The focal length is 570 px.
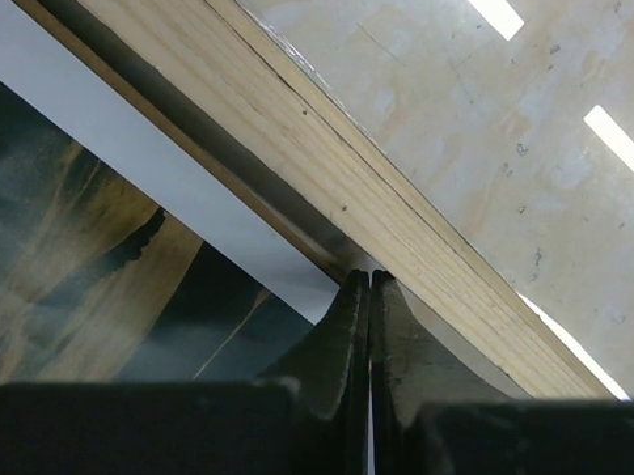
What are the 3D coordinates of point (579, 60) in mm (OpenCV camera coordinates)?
(72, -49, 147)

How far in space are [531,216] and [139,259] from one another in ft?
0.36

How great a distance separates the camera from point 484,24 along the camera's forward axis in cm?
13.4

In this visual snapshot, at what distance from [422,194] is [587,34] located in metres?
0.06

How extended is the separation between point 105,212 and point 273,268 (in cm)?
3.9

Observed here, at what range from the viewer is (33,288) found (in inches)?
4.93

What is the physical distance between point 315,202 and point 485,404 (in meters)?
0.10

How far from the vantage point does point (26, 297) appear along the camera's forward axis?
0.413 ft

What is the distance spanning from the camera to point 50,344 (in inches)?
5.20

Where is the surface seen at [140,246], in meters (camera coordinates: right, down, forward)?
(-0.038, 0.002, 0.128)

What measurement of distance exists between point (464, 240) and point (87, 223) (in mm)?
96

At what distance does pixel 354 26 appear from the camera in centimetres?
12.5

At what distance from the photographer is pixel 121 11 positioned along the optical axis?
0.11 meters

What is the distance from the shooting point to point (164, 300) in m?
0.14

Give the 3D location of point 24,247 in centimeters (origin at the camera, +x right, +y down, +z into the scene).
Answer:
(-5.9, 0.2, 12.1)

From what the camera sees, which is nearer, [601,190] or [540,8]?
[540,8]

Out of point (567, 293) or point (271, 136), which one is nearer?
point (271, 136)

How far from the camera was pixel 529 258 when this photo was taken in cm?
17.1

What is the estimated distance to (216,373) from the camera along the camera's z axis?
0.15 m

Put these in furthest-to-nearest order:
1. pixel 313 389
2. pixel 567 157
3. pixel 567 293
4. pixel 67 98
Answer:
pixel 567 293 → pixel 567 157 → pixel 67 98 → pixel 313 389

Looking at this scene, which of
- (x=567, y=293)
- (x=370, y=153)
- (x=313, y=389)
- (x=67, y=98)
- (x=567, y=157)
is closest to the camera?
(x=313, y=389)

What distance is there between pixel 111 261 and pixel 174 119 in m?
0.03

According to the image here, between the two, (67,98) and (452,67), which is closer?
(67,98)
